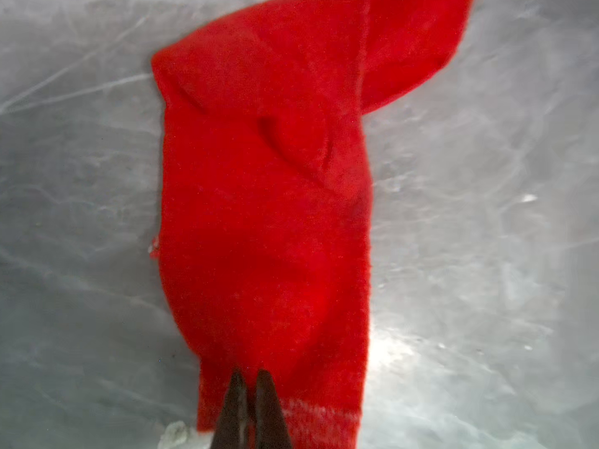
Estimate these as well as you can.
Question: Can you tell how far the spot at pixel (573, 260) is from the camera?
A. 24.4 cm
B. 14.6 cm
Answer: B.

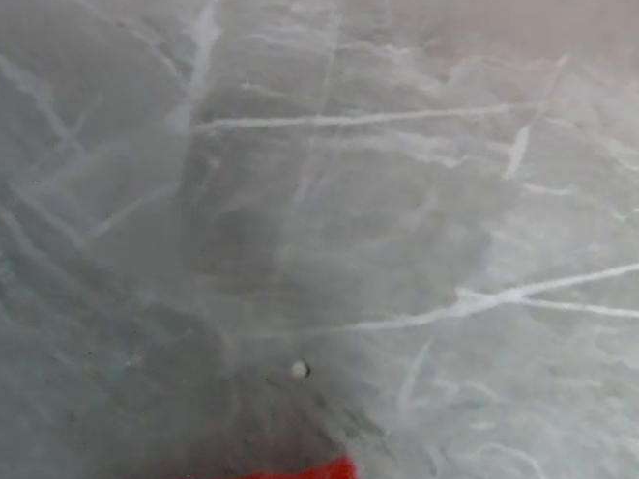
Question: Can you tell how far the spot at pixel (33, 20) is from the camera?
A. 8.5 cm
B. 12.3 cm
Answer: B.

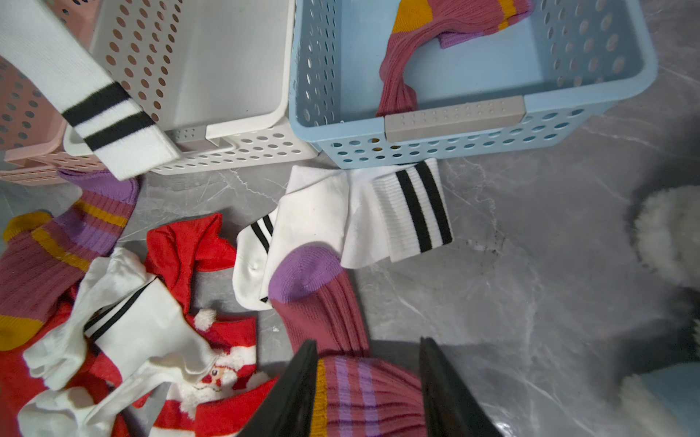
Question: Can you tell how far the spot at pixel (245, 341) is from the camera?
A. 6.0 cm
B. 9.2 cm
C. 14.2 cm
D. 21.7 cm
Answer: D.

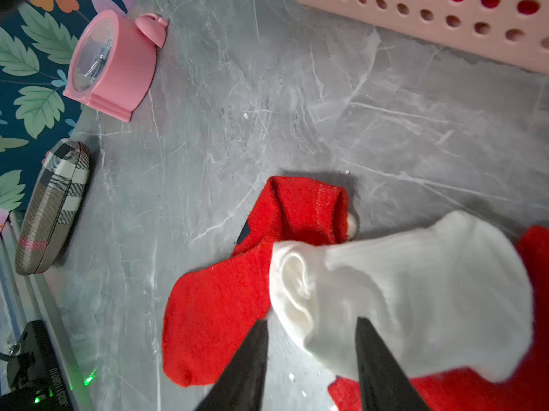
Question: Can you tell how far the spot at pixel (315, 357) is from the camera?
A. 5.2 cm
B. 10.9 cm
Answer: B.

